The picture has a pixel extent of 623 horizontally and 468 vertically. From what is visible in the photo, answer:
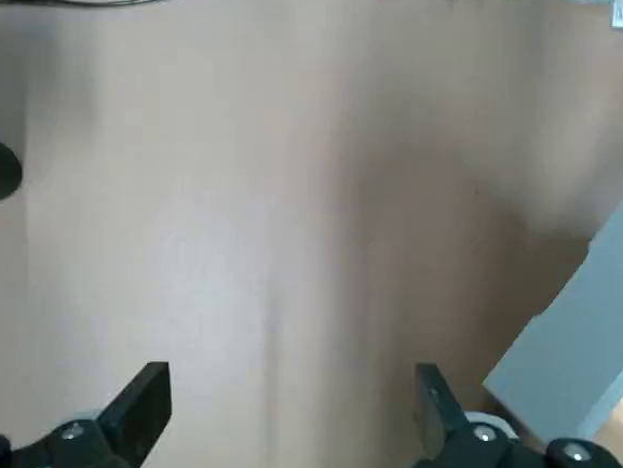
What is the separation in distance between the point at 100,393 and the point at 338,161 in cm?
50.9

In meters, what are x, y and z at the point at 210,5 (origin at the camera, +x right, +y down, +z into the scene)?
(-0.146, -0.329, 0.603)

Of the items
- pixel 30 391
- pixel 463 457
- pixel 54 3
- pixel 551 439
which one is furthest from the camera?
pixel 30 391

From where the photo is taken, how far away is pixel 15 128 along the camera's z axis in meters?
0.602

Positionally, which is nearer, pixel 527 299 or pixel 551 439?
pixel 551 439

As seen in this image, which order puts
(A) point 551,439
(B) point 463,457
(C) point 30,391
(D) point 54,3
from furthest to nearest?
(C) point 30,391
(D) point 54,3
(A) point 551,439
(B) point 463,457

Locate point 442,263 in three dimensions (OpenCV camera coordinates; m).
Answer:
(0.206, 0.046, 0.657)

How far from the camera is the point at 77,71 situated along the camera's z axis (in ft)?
1.972

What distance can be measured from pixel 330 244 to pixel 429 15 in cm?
37.4

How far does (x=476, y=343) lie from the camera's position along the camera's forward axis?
0.672 meters

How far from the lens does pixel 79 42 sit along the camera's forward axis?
59.8 centimetres

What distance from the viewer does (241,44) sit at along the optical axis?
2.004 ft

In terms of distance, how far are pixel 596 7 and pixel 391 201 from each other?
0.435 m

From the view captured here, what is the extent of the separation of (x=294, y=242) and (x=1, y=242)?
1.406 feet

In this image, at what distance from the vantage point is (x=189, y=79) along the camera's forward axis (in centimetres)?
61.1

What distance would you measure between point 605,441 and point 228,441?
1.692 ft

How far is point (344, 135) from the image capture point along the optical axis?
24.84 inches

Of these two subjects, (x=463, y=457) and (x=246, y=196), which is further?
(x=246, y=196)

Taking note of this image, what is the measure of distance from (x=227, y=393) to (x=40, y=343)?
29.0cm

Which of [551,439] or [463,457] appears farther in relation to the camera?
[551,439]

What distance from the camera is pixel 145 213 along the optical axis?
24.57 inches

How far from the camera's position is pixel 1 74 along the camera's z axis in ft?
1.952

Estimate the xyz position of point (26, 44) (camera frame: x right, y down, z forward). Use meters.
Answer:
(-0.403, -0.268, 0.594)
